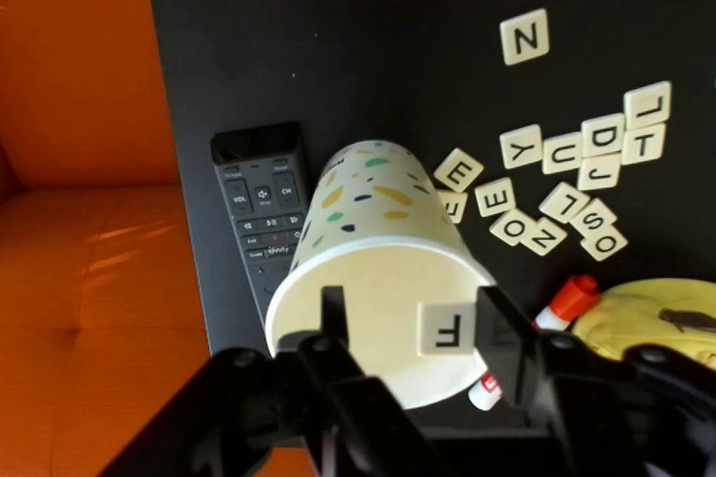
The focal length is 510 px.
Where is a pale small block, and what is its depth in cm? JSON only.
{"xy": [645, 100], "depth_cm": 24.4}
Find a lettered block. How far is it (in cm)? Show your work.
Location: (565, 202)
Opposite edges: (551, 217), (576, 189)
Apparent size = √((576 - 551)² + (217 - 189)²) = 38 px
Actual size ≈ 1.9 cm
Distance from the camera = focal length · actual size / apparent size = 510 · 1.9 / 38 = 25.5 cm
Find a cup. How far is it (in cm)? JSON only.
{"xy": [381, 237], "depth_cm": 16.9}
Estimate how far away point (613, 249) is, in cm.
29.6
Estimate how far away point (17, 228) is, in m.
0.74
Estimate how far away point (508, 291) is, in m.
0.32
